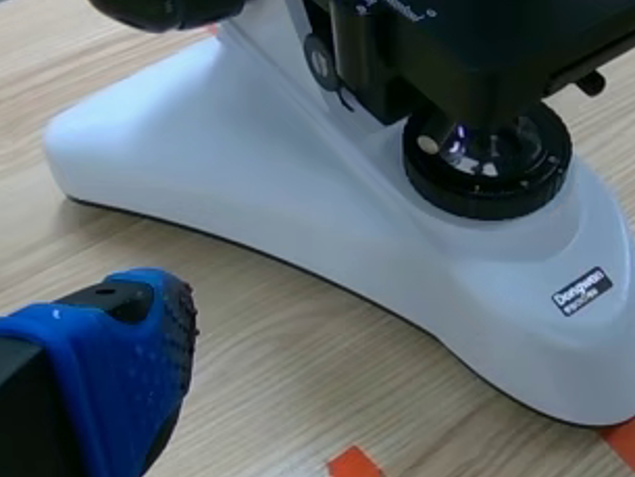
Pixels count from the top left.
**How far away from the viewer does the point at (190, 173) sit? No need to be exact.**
0.37 metres

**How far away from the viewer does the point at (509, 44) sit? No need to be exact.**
0.20 metres

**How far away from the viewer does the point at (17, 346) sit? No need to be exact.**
0.09 metres

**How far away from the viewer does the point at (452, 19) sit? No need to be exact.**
0.21 metres

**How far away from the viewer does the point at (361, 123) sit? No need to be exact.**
0.33 metres

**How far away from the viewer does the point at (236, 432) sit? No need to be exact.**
0.33 metres

